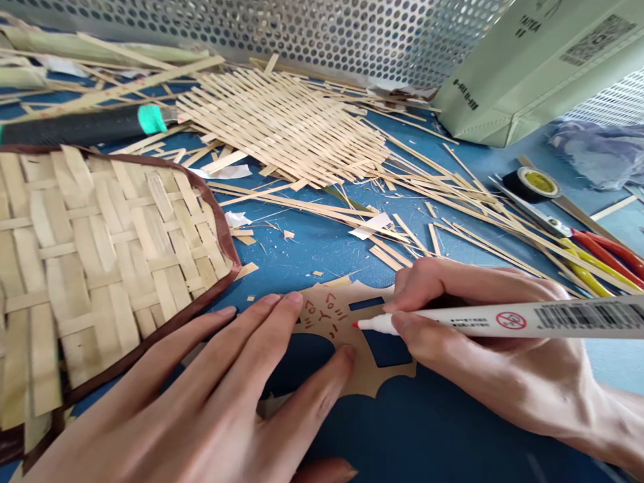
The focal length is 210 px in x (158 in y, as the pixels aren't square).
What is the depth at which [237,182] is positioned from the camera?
186mm

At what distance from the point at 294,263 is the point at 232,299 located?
0.056 metres

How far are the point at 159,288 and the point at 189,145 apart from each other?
17.8cm

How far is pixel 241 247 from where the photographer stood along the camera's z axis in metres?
0.158

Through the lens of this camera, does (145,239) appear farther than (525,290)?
Yes

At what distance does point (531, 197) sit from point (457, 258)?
0.202 metres

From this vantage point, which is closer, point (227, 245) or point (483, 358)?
point (483, 358)

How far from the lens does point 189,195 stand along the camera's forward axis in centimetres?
14.6

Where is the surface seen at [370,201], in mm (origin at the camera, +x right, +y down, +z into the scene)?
(49, -54, 223)

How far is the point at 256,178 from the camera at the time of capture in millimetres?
195

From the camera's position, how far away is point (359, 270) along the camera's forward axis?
177mm

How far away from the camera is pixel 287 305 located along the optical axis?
0.433 ft

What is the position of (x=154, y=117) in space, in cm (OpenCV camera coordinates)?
(-14.6, -14.3, 17.1)

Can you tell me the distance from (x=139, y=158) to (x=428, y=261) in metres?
0.211

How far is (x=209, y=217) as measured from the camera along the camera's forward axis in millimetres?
144

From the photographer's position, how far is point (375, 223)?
0.664 feet

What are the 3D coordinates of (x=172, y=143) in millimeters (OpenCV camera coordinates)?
(-141, -122, 187)

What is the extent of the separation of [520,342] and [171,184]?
0.752 feet

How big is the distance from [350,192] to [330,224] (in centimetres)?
5.9

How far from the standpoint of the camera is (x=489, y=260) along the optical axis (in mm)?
228
